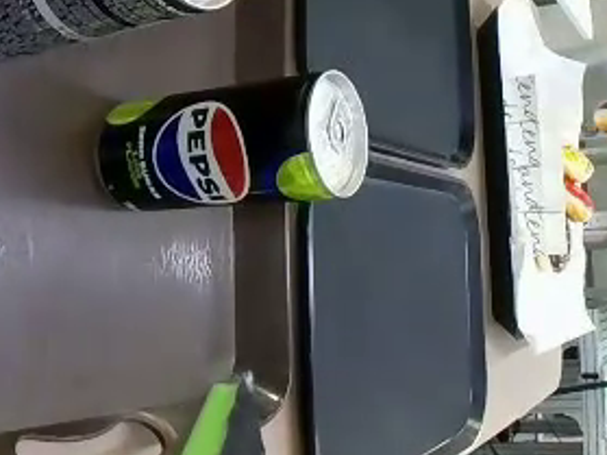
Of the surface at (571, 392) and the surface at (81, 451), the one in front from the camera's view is the surface at (81, 451).
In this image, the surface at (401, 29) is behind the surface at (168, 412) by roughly 27.2 cm.
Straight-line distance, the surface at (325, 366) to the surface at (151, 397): 17.3 cm.
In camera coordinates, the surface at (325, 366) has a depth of 52.9 cm.
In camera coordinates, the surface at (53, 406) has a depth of 32.7 cm.
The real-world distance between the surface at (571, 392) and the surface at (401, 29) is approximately 210.1 cm.
